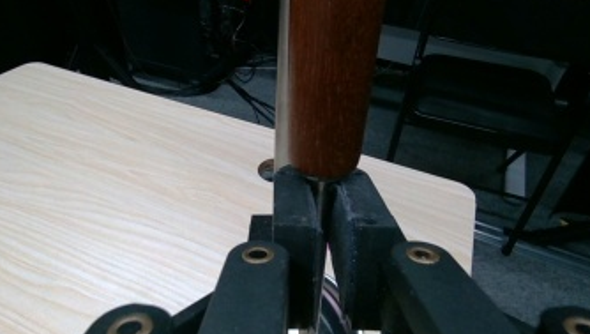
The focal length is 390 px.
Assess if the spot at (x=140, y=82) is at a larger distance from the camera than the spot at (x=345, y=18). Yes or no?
yes
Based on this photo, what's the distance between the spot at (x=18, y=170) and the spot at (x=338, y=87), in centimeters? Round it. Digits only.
54
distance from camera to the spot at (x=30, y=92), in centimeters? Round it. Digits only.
62
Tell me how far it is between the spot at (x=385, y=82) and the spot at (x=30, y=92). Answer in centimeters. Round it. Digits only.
171
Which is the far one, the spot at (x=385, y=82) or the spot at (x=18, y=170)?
spot at (x=385, y=82)
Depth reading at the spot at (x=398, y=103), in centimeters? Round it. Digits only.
187
